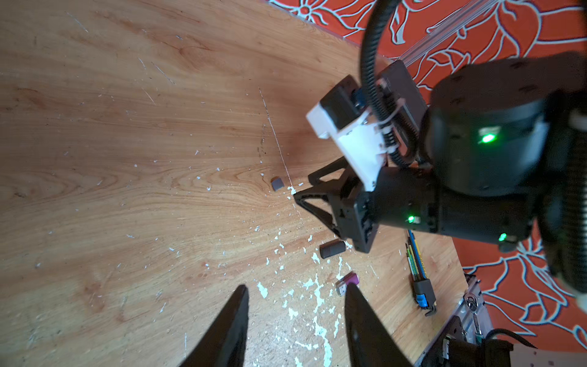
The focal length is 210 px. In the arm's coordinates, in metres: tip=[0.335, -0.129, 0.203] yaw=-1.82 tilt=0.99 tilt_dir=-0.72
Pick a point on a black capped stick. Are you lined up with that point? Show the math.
Black capped stick: at (332, 249)
Where the gripper would land if lowered vertically: (207, 276)
Error right in the image ≈ 0.192 m
Error up in the image ≈ 0.033 m
Image right, in the arm's axes = (cos(yaw), sin(yaw)) = (cos(-1.82), sin(-1.82)) = (-0.247, -0.969)
Image up, in the arm's axes = (-sin(yaw), cos(yaw)) = (0.969, -0.247)
Move = error right × image right + error up × image up = 0.192 × (-0.247, -0.969) + 0.033 × (0.969, -0.247) = (-0.015, -0.194) m
Target = tip + move = (0.335, -0.129) + (-0.015, -0.194) = (0.320, -0.323) m
Length of the move = √((-0.015)² + (-0.194)²) = 0.195 m
Lined up (within 0.02 m)? 0.195 ≥ 0.02, so no
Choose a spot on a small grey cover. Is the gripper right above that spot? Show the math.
Small grey cover: at (277, 183)
Where the gripper would land if lowered vertically: (207, 276)
Error right in the image ≈ 0.085 m
Error up in the image ≈ 0.121 m
Image right, in the arm's axes = (cos(yaw), sin(yaw)) = (cos(-1.82), sin(-1.82)) = (-0.247, -0.969)
Image up, in the arm's axes = (-sin(yaw), cos(yaw)) = (0.969, -0.247)
Move = error right × image right + error up × image up = 0.085 × (-0.247, -0.969) + 0.121 × (0.969, -0.247) = (0.096, -0.112) m
Target = tip + move = (0.335, -0.129) + (0.096, -0.112) = (0.431, -0.241) m
Length of the move = √(0.096² + (-0.112)²) = 0.148 m
Lined up (within 0.02 m)? 0.148 ≥ 0.02, so no
